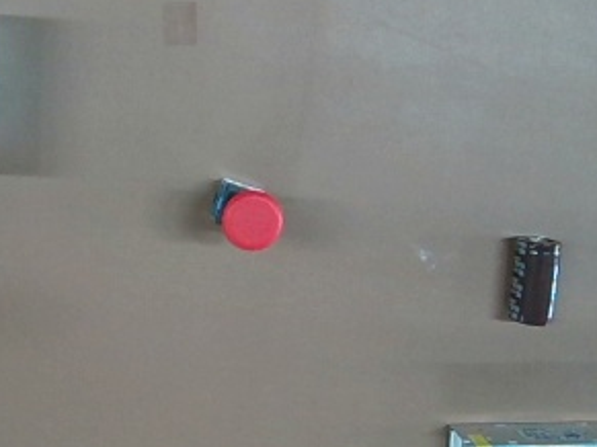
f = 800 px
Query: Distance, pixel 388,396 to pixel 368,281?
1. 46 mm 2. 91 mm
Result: 2.
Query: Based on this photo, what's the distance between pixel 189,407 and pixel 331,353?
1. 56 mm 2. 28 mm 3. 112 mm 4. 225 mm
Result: 3.
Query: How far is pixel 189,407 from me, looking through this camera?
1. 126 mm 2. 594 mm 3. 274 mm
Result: 2.
